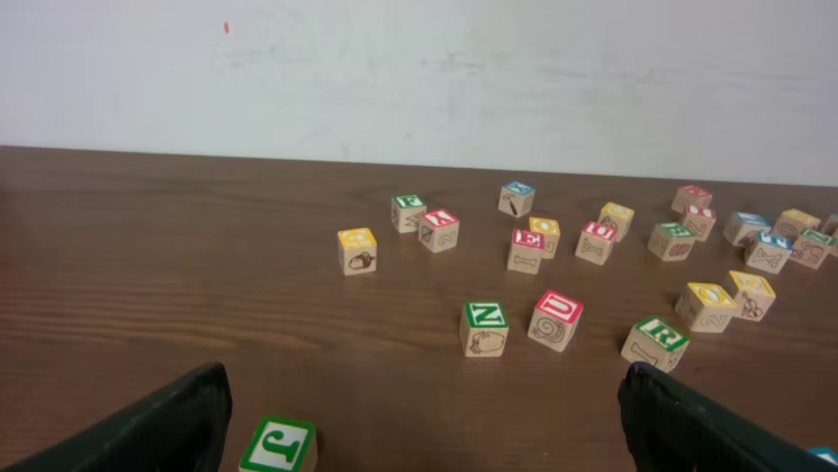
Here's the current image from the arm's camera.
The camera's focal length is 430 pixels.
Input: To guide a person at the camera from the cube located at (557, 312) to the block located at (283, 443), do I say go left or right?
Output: left
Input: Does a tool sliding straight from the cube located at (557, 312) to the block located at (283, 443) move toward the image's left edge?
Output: yes
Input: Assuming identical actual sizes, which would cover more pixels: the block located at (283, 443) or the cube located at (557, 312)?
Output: the block
